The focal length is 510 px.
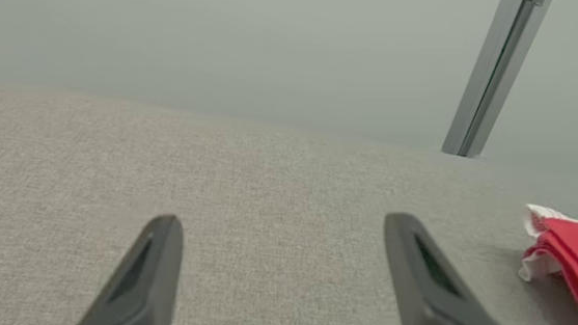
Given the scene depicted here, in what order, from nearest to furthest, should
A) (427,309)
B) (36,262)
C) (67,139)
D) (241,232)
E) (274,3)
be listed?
(427,309), (36,262), (241,232), (67,139), (274,3)

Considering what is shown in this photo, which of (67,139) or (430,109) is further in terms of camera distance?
(430,109)

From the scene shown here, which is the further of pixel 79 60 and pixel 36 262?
pixel 79 60

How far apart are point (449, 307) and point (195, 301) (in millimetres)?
177

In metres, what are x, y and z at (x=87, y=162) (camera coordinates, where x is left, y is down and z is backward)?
(0.131, 0.000, -0.331)

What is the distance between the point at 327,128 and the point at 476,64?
234 millimetres

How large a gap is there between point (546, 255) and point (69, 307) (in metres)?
0.248

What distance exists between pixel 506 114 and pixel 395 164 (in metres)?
0.459

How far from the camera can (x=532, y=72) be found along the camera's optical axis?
75.5 centimetres

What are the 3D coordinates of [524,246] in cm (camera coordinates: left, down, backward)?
(-15.3, 5.5, -32.7)

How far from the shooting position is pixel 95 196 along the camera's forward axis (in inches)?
11.63

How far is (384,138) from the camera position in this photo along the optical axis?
0.789m

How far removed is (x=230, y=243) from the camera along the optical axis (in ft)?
0.910

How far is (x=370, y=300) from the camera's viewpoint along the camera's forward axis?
0.837ft

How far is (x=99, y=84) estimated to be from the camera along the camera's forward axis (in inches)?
29.73

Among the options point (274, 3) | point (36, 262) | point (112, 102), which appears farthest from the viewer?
point (274, 3)

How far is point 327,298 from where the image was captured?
0.251m

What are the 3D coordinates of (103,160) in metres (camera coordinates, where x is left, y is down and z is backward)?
(0.123, -0.001, -0.337)

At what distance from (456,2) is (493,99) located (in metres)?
0.161

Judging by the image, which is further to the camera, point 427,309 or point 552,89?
point 552,89

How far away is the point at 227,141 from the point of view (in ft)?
1.328

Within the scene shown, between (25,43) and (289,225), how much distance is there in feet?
1.983

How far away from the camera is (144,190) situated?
1.016 feet
